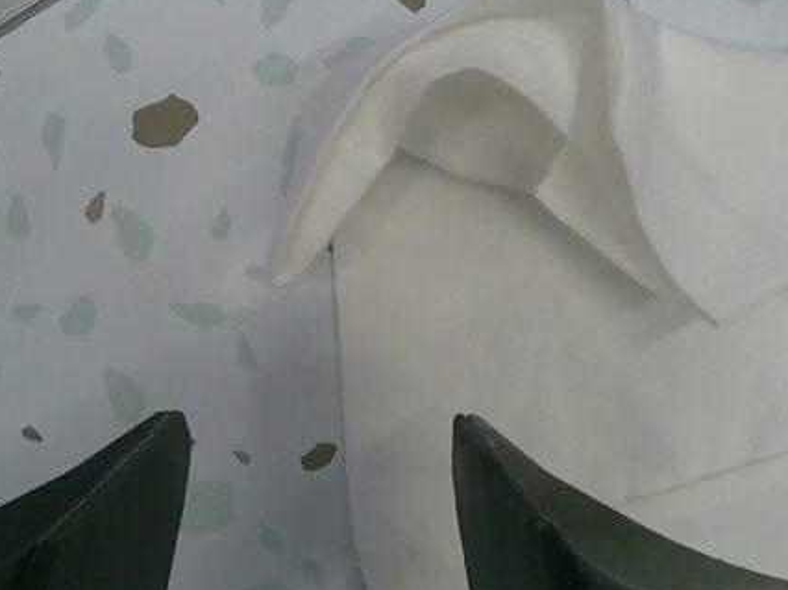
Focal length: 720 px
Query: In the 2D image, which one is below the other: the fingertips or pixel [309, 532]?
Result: Pixel [309, 532].
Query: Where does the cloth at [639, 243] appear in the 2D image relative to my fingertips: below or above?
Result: Above.
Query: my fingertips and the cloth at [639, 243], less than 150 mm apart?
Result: Yes.
